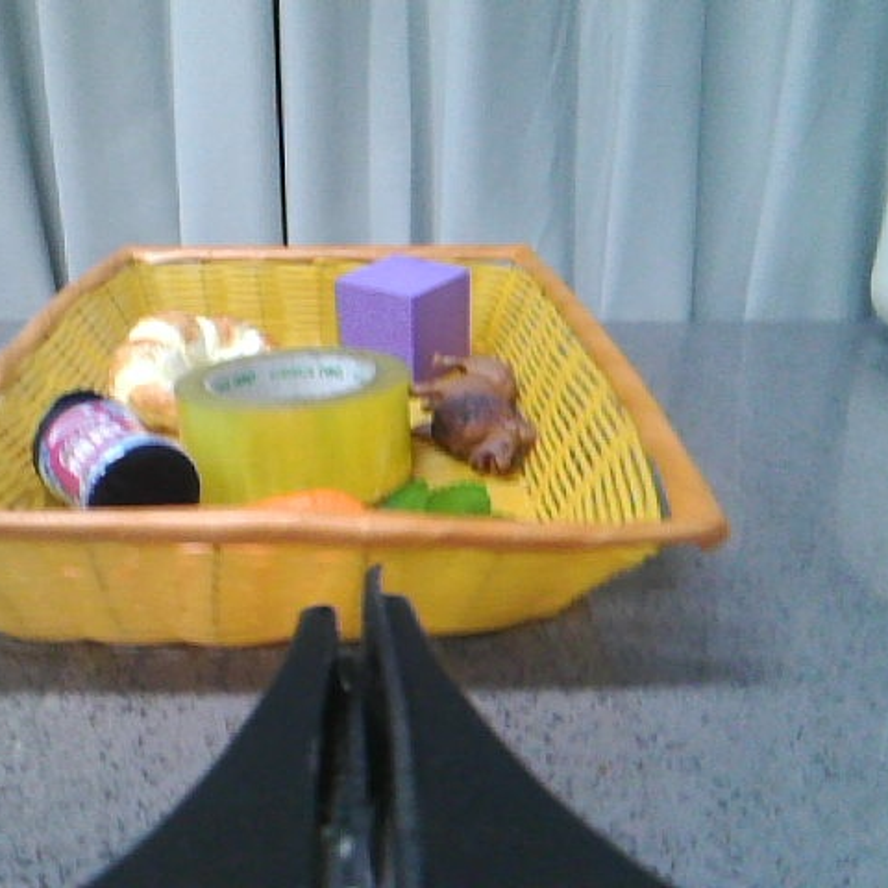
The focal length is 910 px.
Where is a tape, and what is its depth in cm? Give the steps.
Position in the image: (285, 420)
Opposite edges: (181, 428), (408, 422)
Apparent span = √((408 - 181)² + (428 - 422)²) = 227 px
Physical span ≈ 10.2 cm
Depth = focal length · physical span / apparent span = 910 · 10.2 / 227 = 40.9 cm
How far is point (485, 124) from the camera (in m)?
0.704
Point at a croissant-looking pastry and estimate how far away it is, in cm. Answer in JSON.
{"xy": [167, 343], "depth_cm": 50.7}
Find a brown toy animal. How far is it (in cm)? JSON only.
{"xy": [480, 424], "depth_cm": 44.1}
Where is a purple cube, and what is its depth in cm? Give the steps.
Position in the image: (406, 304)
Opposite edges: (339, 318), (468, 318)
Apparent span = 468 - 339 = 129 px
Physical span ≈ 7.9 cm
Depth = focal length · physical span / apparent span = 910 · 7.9 / 129 = 55.7 cm
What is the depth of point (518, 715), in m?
0.285
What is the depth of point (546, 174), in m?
0.731
